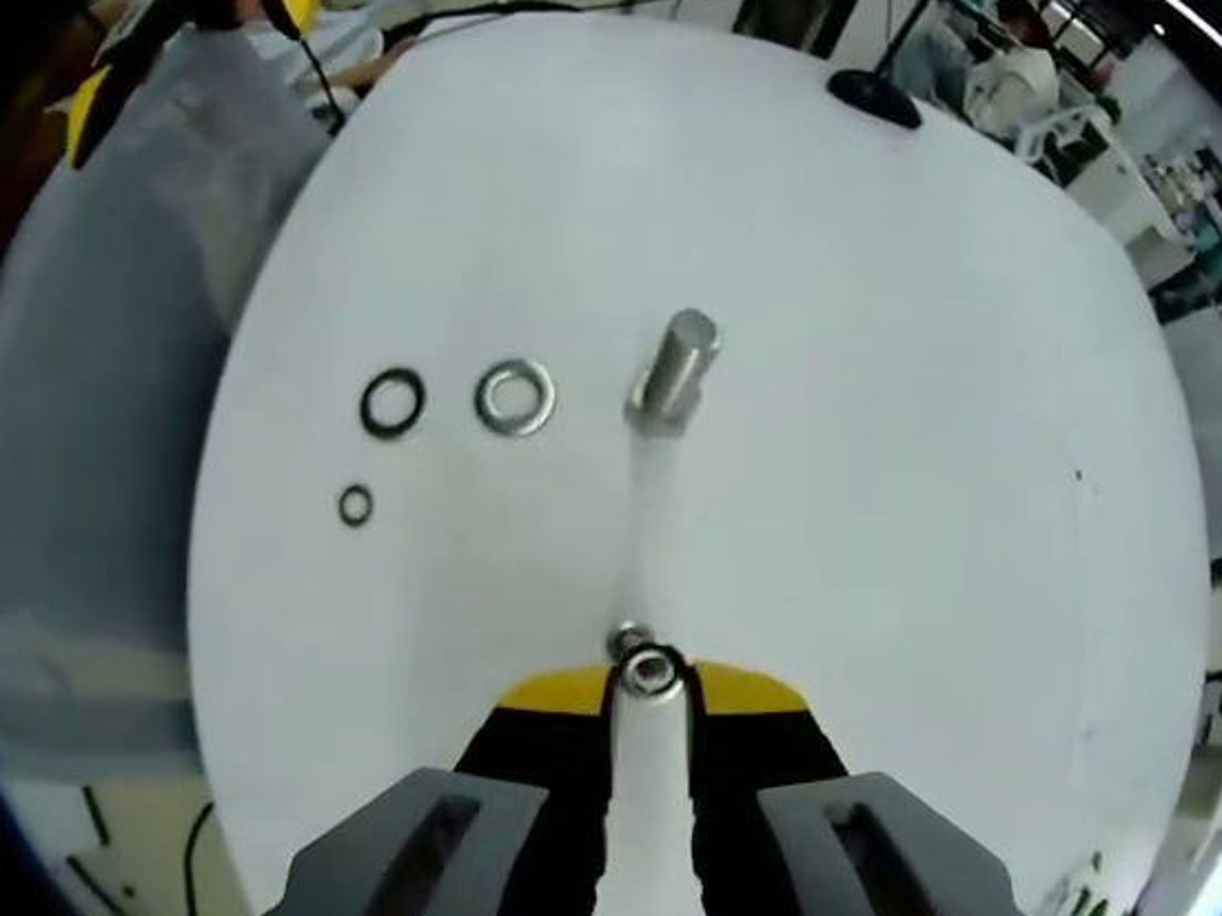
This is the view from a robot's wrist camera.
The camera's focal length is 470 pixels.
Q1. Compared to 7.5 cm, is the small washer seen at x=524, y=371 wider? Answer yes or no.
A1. no

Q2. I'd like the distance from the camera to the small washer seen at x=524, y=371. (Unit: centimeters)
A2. about 20.6 cm

